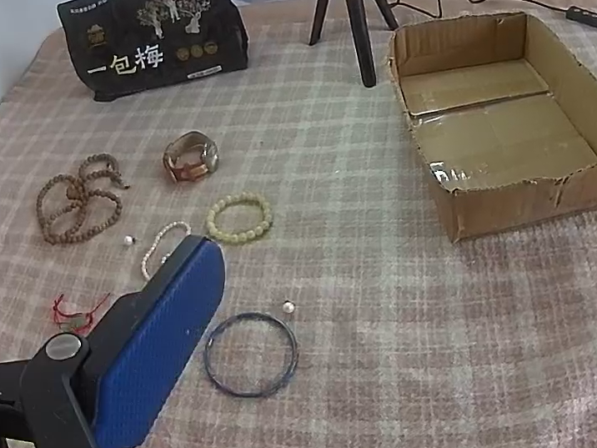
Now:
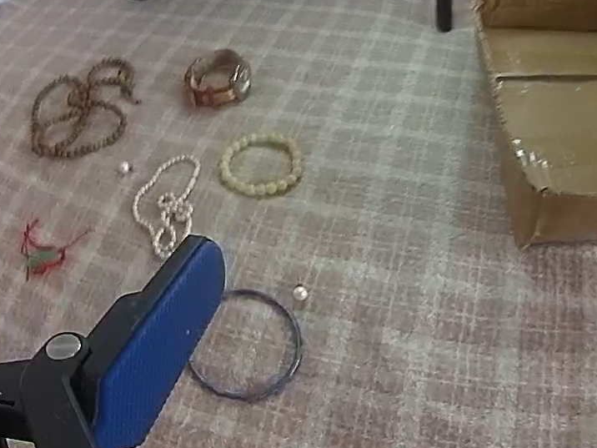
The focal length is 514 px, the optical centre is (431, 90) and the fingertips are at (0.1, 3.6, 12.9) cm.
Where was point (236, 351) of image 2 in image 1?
[246, 361]
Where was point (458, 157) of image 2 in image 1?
[393, 184]
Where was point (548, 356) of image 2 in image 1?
[489, 320]
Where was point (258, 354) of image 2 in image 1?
[264, 360]
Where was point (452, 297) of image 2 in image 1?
[405, 289]
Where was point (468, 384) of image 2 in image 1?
[429, 351]
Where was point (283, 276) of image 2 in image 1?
[273, 298]
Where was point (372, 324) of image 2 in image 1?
[347, 321]
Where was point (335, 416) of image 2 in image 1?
[332, 394]
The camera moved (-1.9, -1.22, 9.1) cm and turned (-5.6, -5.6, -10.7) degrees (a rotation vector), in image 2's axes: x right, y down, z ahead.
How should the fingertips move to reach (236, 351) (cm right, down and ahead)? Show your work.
In image 1: (246, 361)
Lens distortion: large, but it has little effect on this depth
Without the rotation = (246, 361) rotated by (5.6, 5.6, 10.7) degrees = (268, 261)
Shift in y = 261 - 351 = -90 px
Pixels from centre = 261 - 90 = 171 px
Depth = (focal length * move down - pixels from centre * move ahead) / shift = (514 * (-1.22) - 171 * 9.1) / (-90) = (-627.08 - 1556.1) / (-90) = -2183.18 / (-90) = 24.3 cm
Right of the camera ≈ -10.8 cm
Down from the camera ≈ 14.4 cm
Offset = (right, down, depth) - fingertips = (-10.8, 14.4, 24.3) - (0.1, 3.6, 12.9) = (-10.9, 10.8, 11.4) cm
If I closed now, would that point be between the fingertips? no
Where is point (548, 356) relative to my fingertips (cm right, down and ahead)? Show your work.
In image 1: (489, 320)
Lens distortion: too large to triangulate
Depth ≈ 25.4 cm
Right of the camera ≈ 6.5 cm
Down from the camera ≈ 14.8 cm
Offset = (right, down, depth) - fingertips = (6.5, 14.8, 25.4) - (0.1, 3.6, 12.9) = (6.4, 11.2, 12.5) cm
If I closed now, would that point be between the fingertips? no
